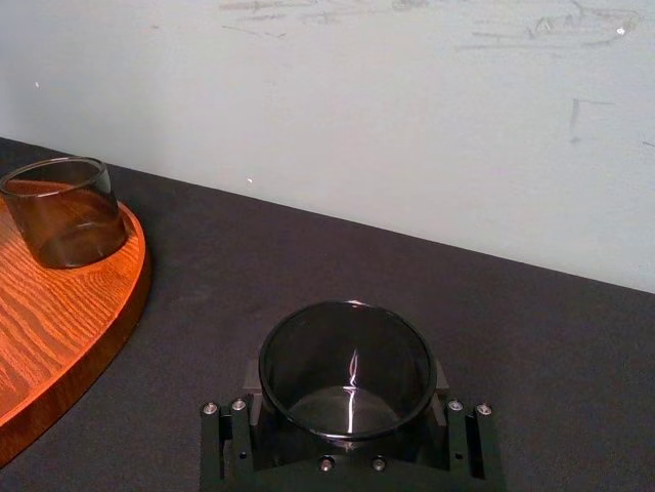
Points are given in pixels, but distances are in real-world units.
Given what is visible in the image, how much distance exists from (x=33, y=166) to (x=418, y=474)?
13.08 inches

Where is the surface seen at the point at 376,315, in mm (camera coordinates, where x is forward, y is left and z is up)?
(180, -21, -28)

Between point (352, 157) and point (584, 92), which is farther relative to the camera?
point (352, 157)

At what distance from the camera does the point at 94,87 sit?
1.410 ft

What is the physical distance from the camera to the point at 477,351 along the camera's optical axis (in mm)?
238

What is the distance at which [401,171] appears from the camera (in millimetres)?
325

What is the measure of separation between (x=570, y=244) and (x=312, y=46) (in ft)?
0.800

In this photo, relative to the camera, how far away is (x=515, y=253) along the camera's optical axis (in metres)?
0.318

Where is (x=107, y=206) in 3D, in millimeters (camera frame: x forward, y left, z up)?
(303, 167, 35)

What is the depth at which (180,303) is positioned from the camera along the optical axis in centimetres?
27.2

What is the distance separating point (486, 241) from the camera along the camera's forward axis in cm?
32.3

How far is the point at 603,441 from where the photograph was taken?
0.626ft

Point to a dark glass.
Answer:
(346, 372)

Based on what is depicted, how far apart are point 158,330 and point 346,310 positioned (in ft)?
0.446

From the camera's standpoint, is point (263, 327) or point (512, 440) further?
point (263, 327)

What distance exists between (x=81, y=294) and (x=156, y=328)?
67mm

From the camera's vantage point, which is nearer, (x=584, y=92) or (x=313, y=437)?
(x=313, y=437)

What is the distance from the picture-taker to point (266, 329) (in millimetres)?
252
